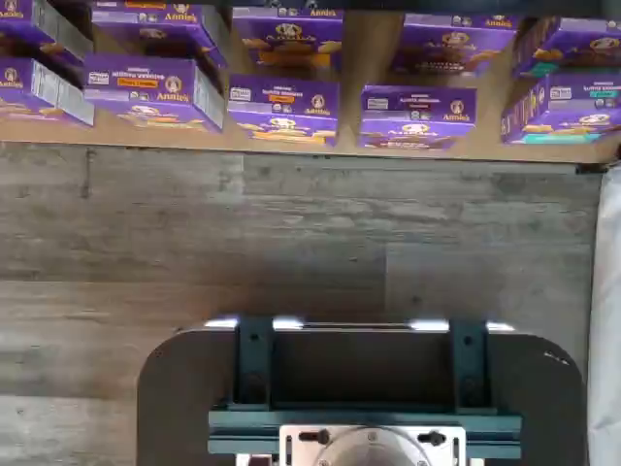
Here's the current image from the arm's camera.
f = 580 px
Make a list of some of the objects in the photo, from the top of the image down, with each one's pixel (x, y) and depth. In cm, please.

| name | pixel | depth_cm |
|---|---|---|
| purple snack box | [37, 24] | 75.6 |
| purple snack box | [200, 28] | 74.7 |
| purple snack box | [281, 37] | 79.0 |
| purple snack box | [428, 43] | 78.1 |
| purple snack box | [551, 43] | 77.5 |
| purple snack box | [29, 90] | 73.3 |
| purple snack box | [145, 91] | 73.0 |
| purple snack box | [565, 108] | 72.1 |
| purple snack box | [269, 109] | 72.7 |
| purple snack box | [412, 117] | 72.5 |

